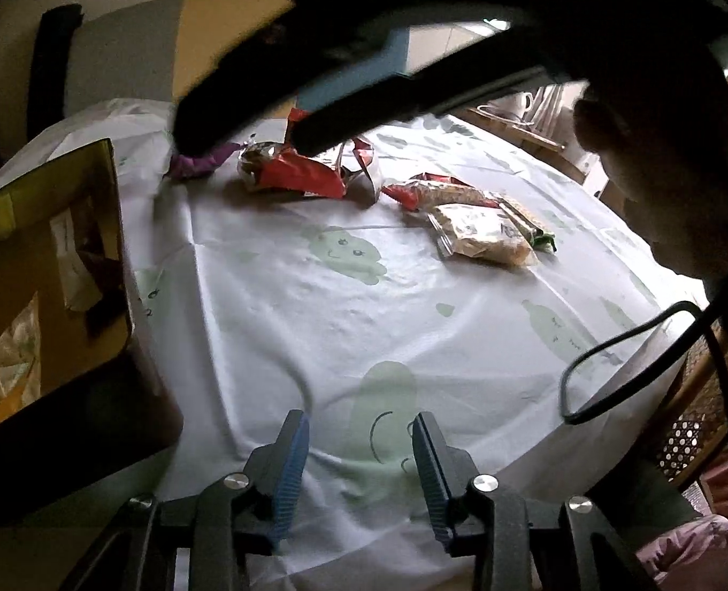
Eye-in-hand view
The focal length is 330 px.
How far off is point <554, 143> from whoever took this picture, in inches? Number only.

44.6

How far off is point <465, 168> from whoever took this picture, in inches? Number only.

17.6

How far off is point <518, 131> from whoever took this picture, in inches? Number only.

38.8

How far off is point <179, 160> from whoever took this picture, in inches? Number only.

8.7

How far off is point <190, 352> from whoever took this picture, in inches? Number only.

5.3

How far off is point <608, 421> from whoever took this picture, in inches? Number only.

6.1

